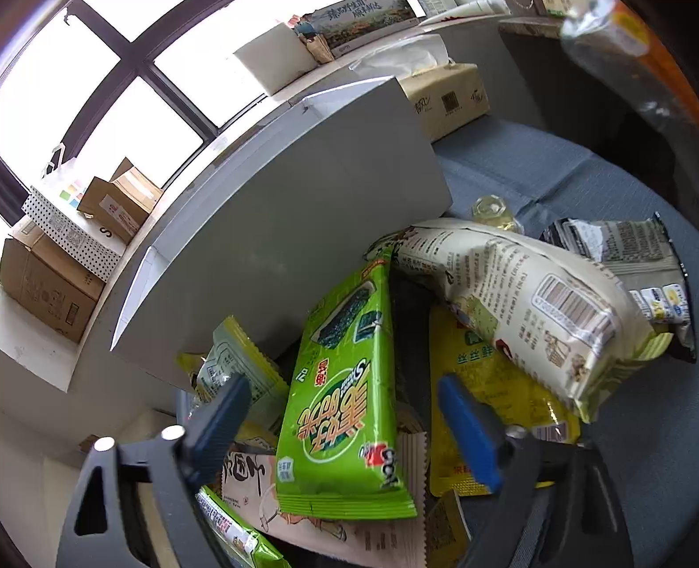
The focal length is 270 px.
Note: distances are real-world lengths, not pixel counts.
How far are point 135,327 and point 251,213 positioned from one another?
116 millimetres

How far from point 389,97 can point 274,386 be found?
0.188 metres

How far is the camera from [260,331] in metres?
0.200

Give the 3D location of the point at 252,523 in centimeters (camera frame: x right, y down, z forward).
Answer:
(-6.4, 15.6, 11.7)

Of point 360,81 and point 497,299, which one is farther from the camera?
point 360,81

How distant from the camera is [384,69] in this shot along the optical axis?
263 mm

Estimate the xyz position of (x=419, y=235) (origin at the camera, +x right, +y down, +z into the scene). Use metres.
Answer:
(0.042, -0.030, 0.160)

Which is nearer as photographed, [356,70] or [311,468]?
[311,468]

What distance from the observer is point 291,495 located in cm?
9.3

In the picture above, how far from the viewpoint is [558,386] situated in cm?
6.2

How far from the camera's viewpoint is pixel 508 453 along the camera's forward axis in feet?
0.187

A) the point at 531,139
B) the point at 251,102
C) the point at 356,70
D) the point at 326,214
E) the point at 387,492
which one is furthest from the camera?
the point at 251,102

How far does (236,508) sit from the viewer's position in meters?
0.132

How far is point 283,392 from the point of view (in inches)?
5.51

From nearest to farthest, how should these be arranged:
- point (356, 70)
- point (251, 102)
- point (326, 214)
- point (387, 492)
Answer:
1. point (387, 492)
2. point (326, 214)
3. point (356, 70)
4. point (251, 102)

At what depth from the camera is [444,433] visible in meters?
0.130

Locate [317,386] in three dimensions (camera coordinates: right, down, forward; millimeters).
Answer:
(-15, 50, 124)

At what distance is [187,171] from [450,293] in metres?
0.701

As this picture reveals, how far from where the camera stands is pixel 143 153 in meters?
0.657

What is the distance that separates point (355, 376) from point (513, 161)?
0.850 ft

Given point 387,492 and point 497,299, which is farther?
point 497,299

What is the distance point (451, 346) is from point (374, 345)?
2.77 inches

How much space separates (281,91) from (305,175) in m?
0.578
